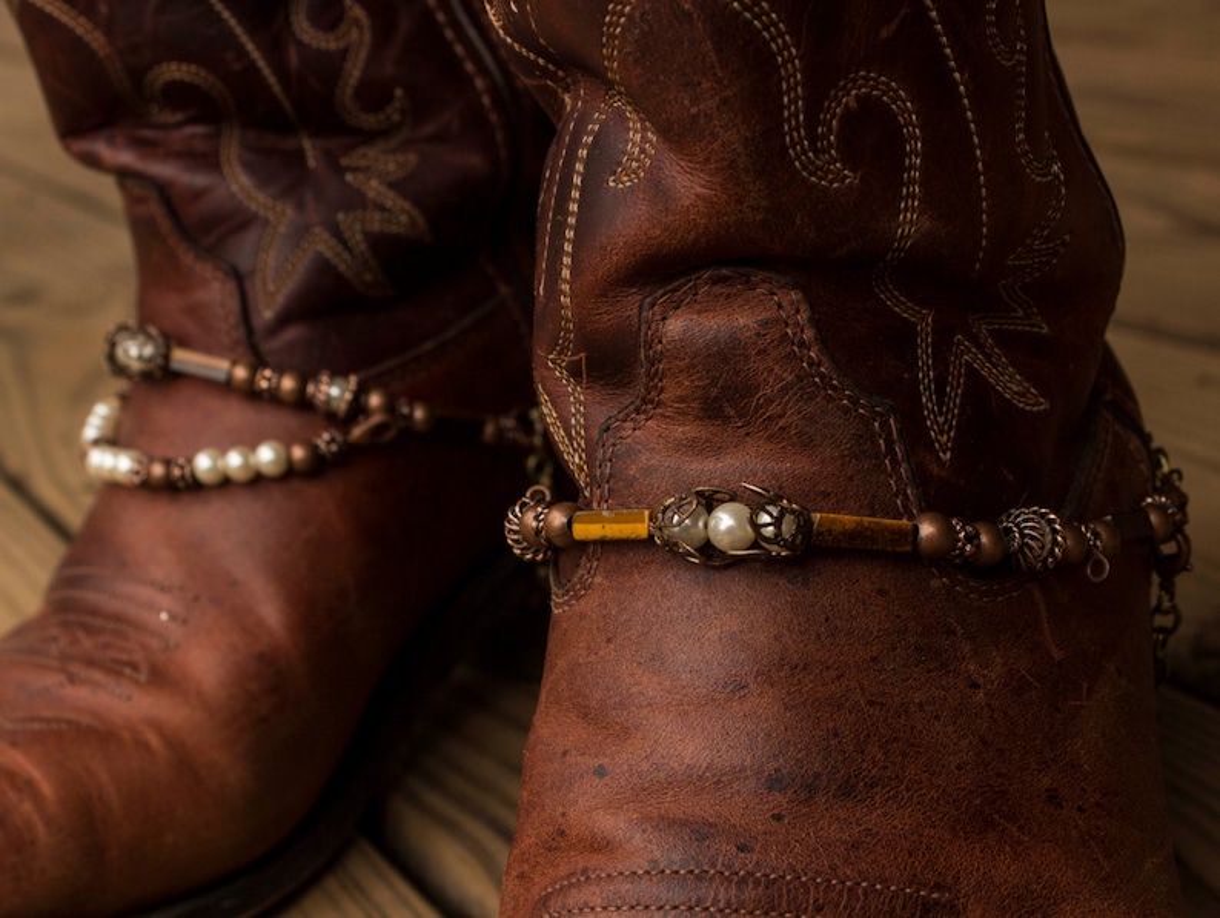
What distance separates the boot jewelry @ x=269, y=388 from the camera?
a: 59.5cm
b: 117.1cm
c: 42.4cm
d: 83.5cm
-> c
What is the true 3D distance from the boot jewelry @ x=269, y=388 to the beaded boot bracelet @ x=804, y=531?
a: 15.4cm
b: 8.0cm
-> a
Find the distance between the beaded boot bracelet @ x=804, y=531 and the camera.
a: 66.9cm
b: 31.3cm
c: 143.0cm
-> b
